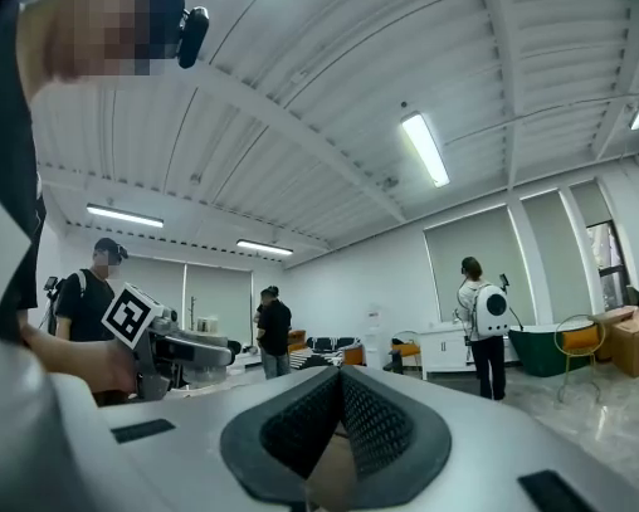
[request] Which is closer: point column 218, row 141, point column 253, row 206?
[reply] Point column 218, row 141
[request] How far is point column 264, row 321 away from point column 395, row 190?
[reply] 2.66 m
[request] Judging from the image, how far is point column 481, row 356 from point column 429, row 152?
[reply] 2.06 m
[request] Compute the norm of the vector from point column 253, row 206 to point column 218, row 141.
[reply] 1.30 m
